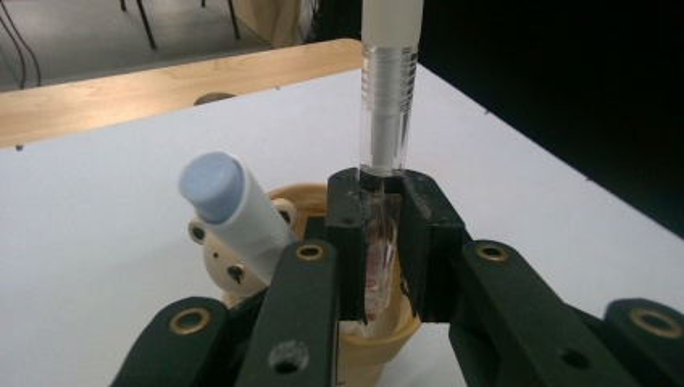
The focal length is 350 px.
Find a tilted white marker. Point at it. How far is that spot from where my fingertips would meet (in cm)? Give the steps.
Where the fingertips would meet: pixel (373, 199), depth: about 11.2 cm
Tilted white marker: pixel (233, 213), depth: about 6.0 cm
Forward = object depth - fingertip depth = 6.0 - 11.2 = -5.2 cm
Right of the fingertips: about -2.9 cm
Down from the fingertips: about 0.2 cm
Straight-line distance = sqrt(forward^2 + right^2 + down^2) = sqrt((-5.2)^2 + (-2.9)^2 + 0.2^2) = 6.0 cm
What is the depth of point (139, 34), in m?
1.674
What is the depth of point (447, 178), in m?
0.301
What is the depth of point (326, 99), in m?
0.346
